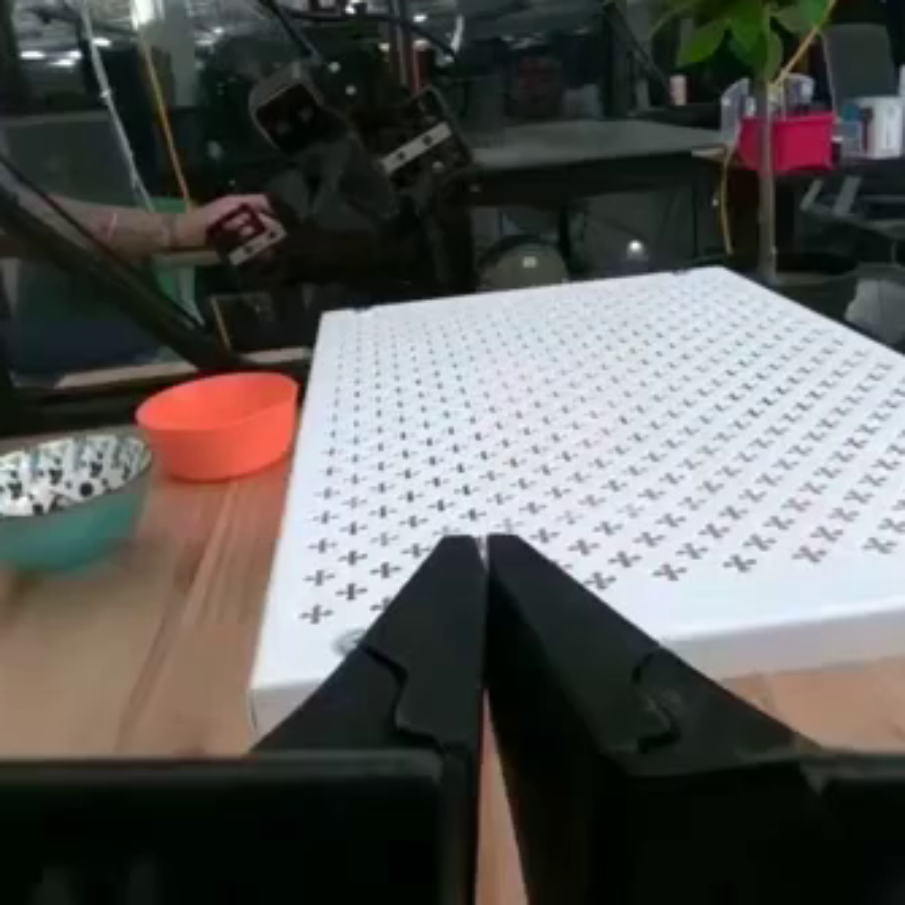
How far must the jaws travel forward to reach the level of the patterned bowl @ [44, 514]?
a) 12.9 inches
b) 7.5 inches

a) 12.9 inches

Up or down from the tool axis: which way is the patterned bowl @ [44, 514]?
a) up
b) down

b) down

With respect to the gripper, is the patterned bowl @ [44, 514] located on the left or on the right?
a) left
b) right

a) left

